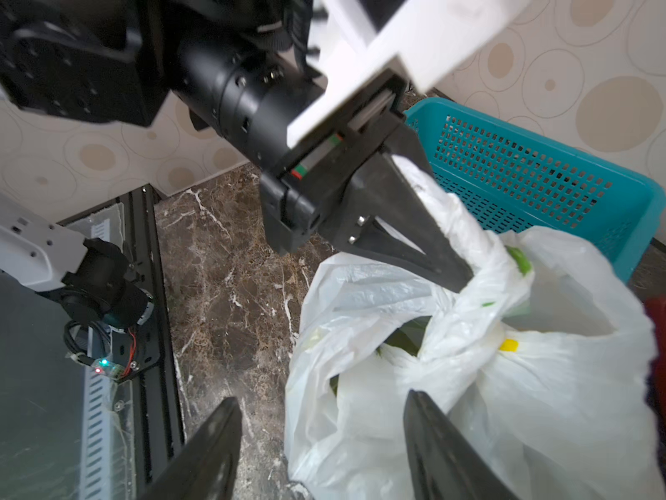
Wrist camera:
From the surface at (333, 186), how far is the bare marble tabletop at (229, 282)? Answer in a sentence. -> They're about 404 mm apart.
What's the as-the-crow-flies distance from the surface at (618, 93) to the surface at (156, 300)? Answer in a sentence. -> The distance is about 786 mm.
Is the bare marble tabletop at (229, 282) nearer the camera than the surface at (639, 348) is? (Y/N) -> N
